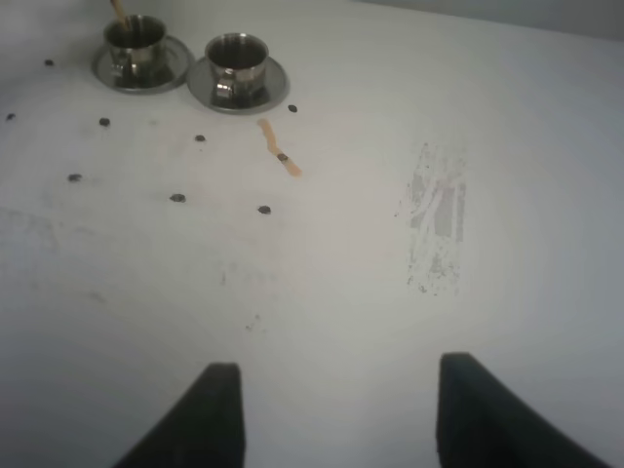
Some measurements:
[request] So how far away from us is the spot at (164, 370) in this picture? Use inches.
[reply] 15.6in
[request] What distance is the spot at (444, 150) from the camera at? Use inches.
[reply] 21.8in
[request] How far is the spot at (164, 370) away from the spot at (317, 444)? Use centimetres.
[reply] 11.1cm
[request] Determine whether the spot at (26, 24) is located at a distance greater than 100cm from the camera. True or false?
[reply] false
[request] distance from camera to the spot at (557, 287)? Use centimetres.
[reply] 46.4cm
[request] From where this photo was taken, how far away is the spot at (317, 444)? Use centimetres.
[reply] 37.3cm
